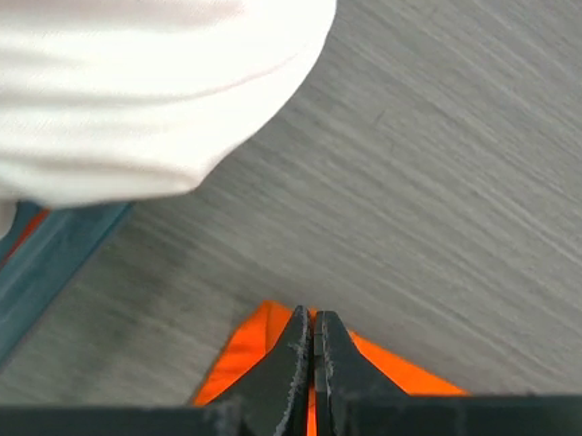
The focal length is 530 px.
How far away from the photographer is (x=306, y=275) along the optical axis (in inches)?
9.14

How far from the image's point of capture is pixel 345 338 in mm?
121

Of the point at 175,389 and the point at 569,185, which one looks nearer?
the point at 175,389

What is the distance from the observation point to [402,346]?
0.780 ft

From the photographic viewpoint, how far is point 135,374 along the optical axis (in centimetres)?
20.3

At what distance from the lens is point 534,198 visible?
279mm

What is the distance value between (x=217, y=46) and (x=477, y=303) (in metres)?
0.186

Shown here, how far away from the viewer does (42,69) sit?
0.115 m

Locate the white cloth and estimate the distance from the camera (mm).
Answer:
(100,55), 118 mm

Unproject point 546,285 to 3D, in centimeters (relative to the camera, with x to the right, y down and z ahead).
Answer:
(13.5, 3.6, 26.9)

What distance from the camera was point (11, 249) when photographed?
0.489 ft

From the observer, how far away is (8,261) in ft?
0.477

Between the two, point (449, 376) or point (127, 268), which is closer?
point (127, 268)

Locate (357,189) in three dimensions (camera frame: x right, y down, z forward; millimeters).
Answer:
(31, -13, 249)

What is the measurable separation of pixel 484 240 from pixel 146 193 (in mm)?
189

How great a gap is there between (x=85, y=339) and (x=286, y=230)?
9.1cm

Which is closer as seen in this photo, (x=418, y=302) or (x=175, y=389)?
(x=175, y=389)
